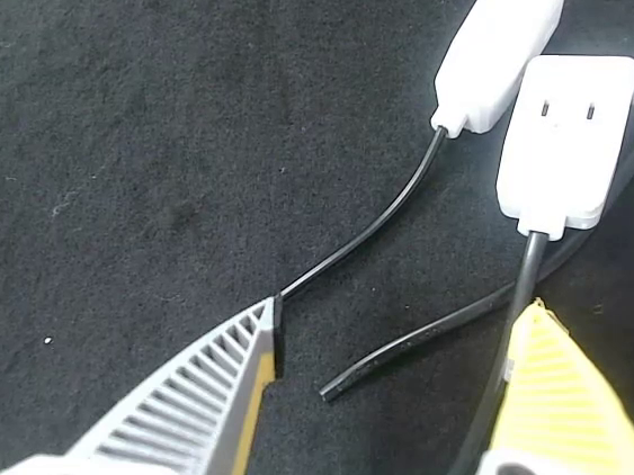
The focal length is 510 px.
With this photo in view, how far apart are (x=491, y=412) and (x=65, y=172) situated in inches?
7.03

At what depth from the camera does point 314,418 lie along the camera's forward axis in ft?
0.514

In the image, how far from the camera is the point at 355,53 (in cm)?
19.7

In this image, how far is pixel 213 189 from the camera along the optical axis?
189 millimetres

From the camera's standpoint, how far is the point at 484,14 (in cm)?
15.8

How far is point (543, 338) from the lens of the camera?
0.119 m

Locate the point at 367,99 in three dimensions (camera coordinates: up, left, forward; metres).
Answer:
(0.051, -0.019, 0.189)

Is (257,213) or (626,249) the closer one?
(626,249)

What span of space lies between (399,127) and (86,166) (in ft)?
0.410

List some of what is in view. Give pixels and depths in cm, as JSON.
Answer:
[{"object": "outlet socket", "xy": [566, 133], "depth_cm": 14.8}]

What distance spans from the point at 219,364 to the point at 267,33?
15.1 centimetres

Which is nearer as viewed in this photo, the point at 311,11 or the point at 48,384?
the point at 48,384

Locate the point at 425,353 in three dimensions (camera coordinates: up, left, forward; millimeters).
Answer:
(-35, -33, 156)

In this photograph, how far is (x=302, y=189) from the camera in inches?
7.18

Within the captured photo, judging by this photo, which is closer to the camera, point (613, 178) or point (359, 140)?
point (613, 178)

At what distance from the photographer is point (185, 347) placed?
0.562 ft

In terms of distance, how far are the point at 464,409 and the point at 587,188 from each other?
7.1cm

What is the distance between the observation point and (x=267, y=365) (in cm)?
11.5
